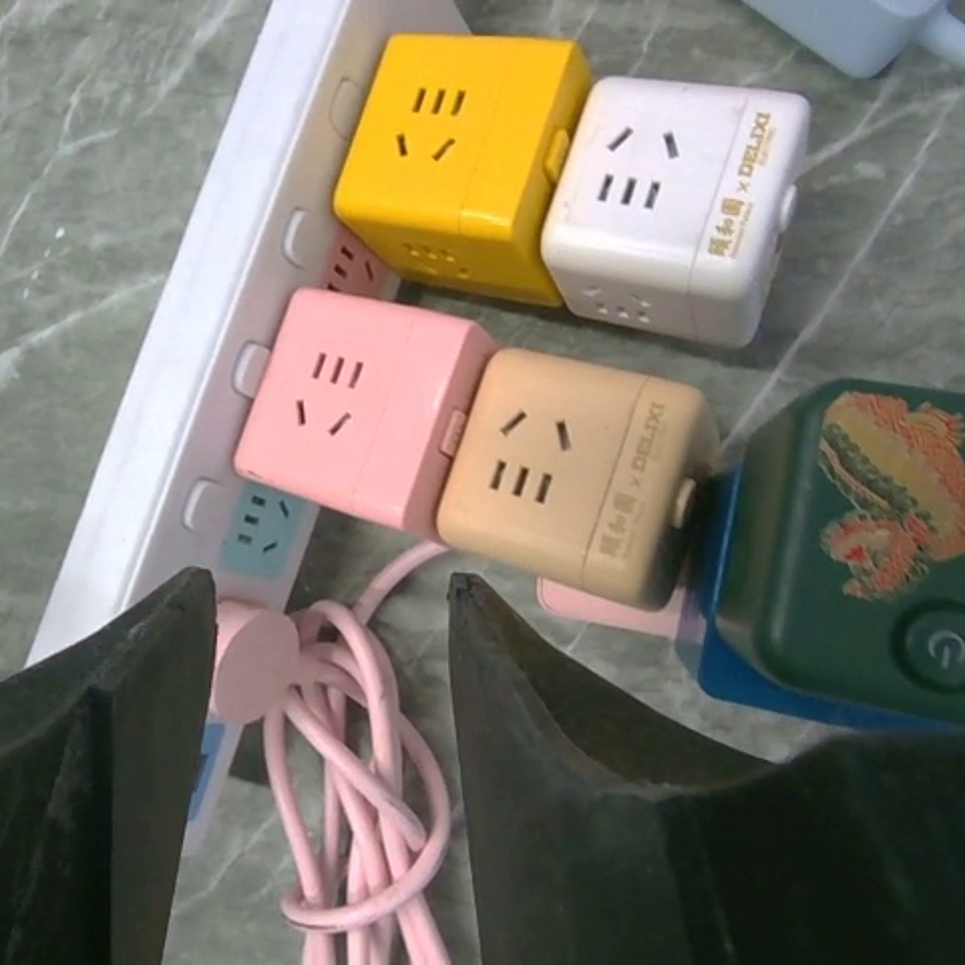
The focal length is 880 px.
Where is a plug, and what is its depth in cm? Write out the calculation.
Position in the image: (674, 200)
Endpoints: (647, 331), (696, 84)
Size in pixels = √((696 - 647)² + (331 - 84)²) = 252 px
Actual size ≈ 6.8 cm
Depth = focal length × actual size / size in pixels = 880 × 6.8 / 252 = 23.7 cm
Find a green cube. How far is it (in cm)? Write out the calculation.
Position in the image: (939, 547)
Endpoints: (914, 714), (964, 395)
Size in pixels = √((964 - 914)² + (714 - 395)²) = 323 px
Actual size ≈ 5.5 cm
Depth = focal length × actual size / size in pixels = 880 × 5.5 / 323 = 15.0 cm
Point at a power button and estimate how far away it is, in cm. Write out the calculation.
Position in the image: (945, 638)
Endpoints: (945, 606), (945, 690)
Size in pixels = 690 - 606 = 84 px
Actual size ≈ 1.4 cm
Depth = focal length × actual size / size in pixels = 880 × 1.4 / 84 = 14.7 cm
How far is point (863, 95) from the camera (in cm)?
28.6
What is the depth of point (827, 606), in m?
0.150
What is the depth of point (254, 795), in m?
0.331
